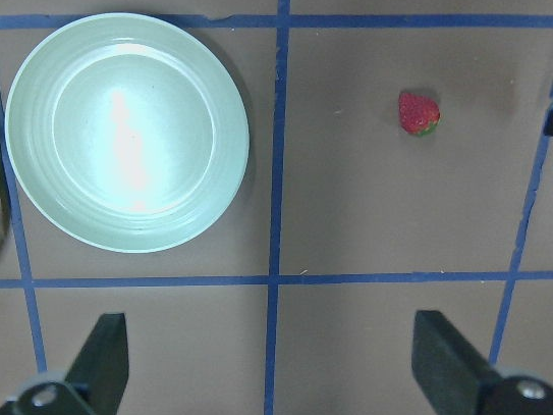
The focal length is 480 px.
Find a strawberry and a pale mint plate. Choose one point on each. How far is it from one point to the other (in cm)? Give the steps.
Strawberry: at (418, 110), depth ≈ 38.8 cm
Pale mint plate: at (128, 138), depth ≈ 40.7 cm
Difference across the image ≈ 24.0 cm
Depth difference = 40.7 − 38.8 = 1.9 cm
Total distance = √(difference across the image² + depth difference²) = √(24.0² + 1.9²) = 24.1 cm
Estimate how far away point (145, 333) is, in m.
0.487
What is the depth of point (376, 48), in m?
0.393
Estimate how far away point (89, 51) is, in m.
0.376
